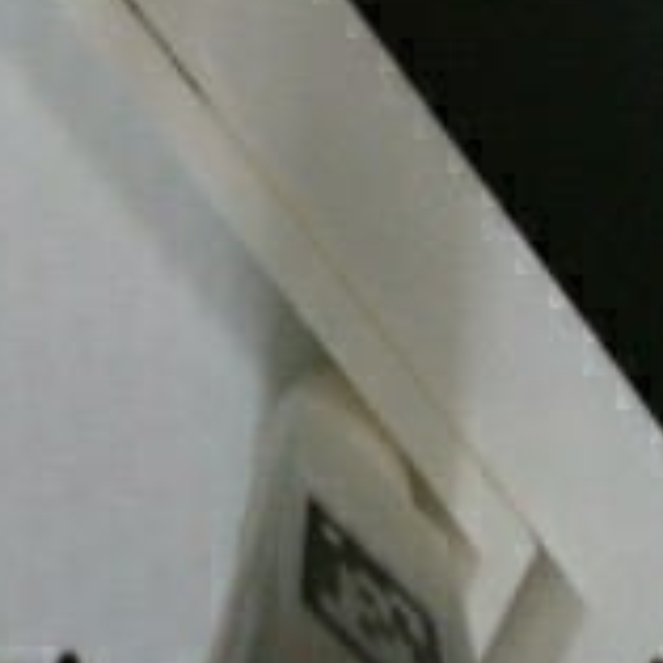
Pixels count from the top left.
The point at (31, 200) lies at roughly 13.5 cm from the camera.
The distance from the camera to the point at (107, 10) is 10.6 cm.
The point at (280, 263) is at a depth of 11.0 cm.
